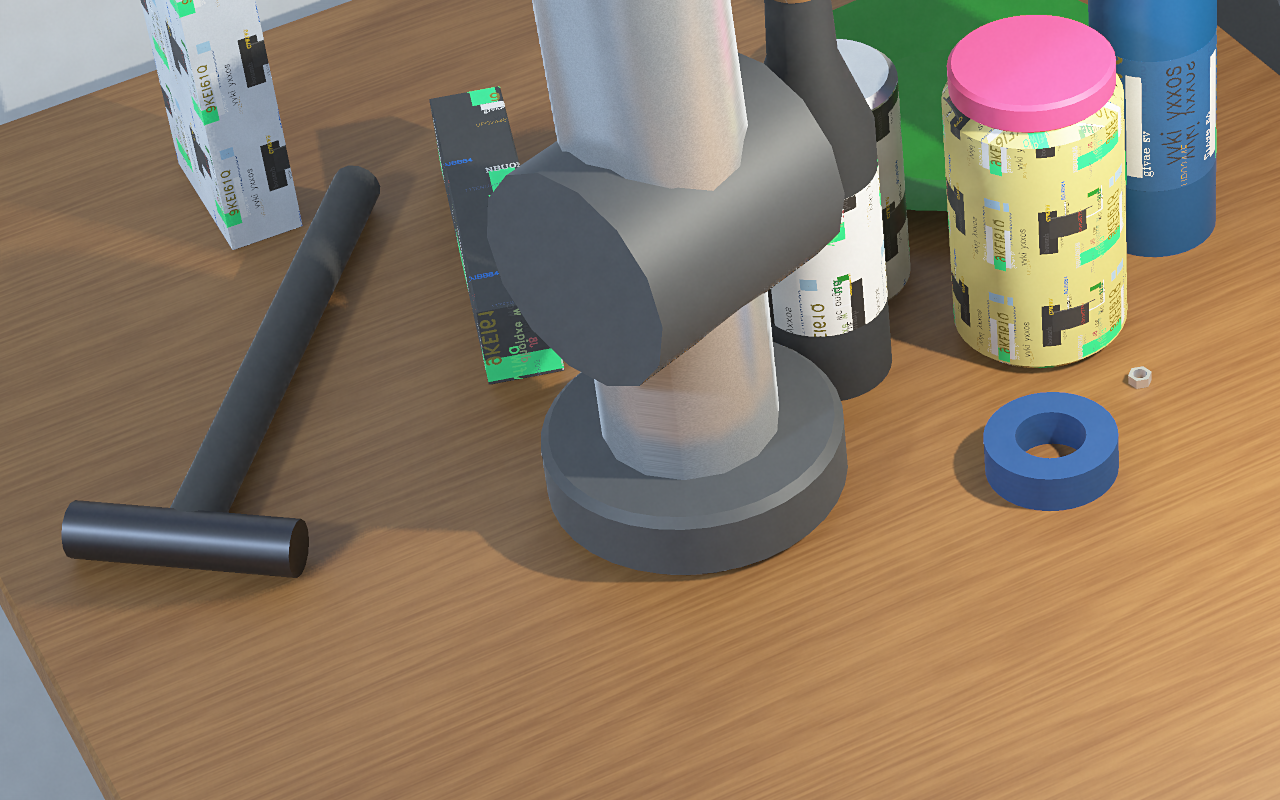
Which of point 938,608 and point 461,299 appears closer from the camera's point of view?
point 938,608

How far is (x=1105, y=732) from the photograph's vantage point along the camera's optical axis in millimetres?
1428

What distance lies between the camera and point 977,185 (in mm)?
1552

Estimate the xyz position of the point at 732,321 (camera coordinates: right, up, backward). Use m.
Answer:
(0.040, 0.034, -1.480)

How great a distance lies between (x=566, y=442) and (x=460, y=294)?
17.6 cm

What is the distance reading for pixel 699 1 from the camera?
4.544 ft

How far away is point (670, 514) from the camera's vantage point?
1.508 meters

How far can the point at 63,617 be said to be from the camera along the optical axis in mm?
1550

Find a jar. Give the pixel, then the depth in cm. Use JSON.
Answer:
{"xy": [1036, 190], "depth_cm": 154.0}

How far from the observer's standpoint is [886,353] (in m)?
1.614

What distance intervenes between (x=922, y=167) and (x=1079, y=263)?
186 mm

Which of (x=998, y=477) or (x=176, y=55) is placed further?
(x=176, y=55)

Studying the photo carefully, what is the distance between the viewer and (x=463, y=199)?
5.535 ft

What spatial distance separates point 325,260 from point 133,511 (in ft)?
0.648

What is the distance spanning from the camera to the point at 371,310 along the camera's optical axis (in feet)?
5.582

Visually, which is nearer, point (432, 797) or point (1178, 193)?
point (432, 797)

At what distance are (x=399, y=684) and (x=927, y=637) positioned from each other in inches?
9.08

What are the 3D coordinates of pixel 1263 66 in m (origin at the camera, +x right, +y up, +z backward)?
(0.325, 0.174, -1.782)
